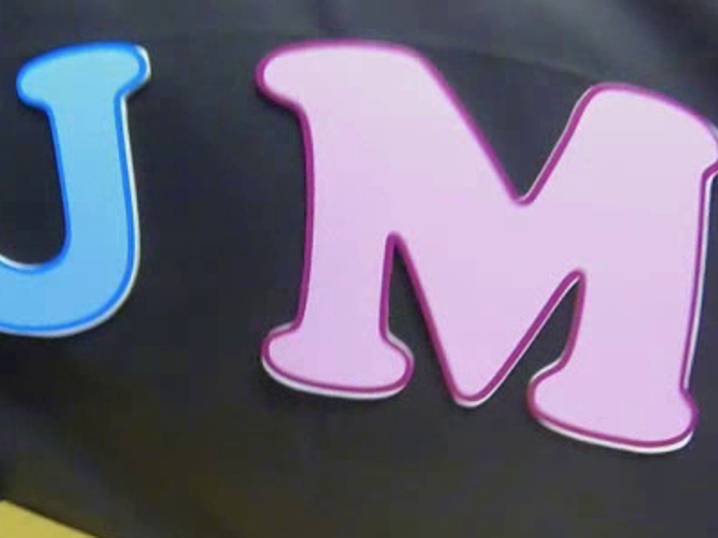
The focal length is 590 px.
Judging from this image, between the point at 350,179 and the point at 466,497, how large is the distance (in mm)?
301

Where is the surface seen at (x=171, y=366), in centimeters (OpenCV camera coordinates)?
(-17.1, 10.1, 50.0)

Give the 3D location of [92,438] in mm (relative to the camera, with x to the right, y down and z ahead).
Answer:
(-284, 206, 546)

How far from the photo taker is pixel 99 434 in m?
0.541

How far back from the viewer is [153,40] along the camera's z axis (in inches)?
17.57

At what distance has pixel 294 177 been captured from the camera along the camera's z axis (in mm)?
449

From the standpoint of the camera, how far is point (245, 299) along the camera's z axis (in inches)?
18.58

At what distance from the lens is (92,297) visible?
0.491 meters

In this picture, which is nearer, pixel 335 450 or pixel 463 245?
pixel 463 245

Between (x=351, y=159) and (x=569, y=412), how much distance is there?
0.265m

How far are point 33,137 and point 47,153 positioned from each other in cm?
2.5

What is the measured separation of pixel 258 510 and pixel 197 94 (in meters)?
0.439

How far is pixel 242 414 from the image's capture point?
496 millimetres

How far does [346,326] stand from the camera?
0.457 m

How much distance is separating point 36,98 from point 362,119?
292 millimetres

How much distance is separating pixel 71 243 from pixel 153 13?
26.0cm

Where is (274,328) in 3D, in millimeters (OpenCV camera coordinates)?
(-71, 56, 472)

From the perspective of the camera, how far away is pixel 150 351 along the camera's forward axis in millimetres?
501

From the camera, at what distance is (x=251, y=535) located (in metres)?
0.532

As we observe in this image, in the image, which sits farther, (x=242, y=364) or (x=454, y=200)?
(x=242, y=364)

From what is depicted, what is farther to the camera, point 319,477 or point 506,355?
point 319,477
